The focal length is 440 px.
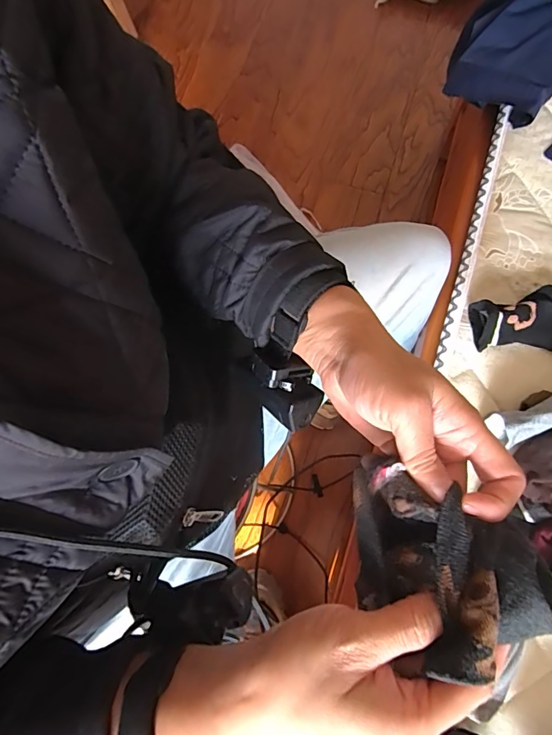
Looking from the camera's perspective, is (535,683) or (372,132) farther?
(372,132)

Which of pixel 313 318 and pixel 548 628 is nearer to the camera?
pixel 548 628

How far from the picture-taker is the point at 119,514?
26.5 centimetres

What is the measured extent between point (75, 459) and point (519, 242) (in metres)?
0.577

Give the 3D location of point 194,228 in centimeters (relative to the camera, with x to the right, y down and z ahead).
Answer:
(-5.4, -9.8, 31.7)

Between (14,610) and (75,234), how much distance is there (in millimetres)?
176

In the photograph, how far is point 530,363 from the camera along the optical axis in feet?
1.706

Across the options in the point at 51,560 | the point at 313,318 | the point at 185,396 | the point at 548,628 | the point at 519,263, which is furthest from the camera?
the point at 519,263

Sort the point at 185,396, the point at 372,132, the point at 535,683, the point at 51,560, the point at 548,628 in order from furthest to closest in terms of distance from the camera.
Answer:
the point at 372,132
the point at 535,683
the point at 185,396
the point at 51,560
the point at 548,628

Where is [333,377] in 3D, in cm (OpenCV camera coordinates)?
(3.8, 0.6, 27.2)

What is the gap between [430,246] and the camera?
1.789ft

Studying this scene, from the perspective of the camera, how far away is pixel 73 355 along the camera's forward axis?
20.5 cm

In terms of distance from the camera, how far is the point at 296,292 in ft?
0.947

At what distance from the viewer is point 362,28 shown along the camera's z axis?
1274 millimetres

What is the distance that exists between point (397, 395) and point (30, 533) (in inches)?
7.33

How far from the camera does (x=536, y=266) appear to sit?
53.7cm

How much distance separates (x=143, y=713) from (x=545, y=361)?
1.723ft

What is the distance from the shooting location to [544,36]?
560 mm

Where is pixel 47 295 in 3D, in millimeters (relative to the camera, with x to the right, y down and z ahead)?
(-91, -30, 193)

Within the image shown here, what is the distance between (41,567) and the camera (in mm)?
236

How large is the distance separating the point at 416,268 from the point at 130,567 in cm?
44.0

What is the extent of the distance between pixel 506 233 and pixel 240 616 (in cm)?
54.1
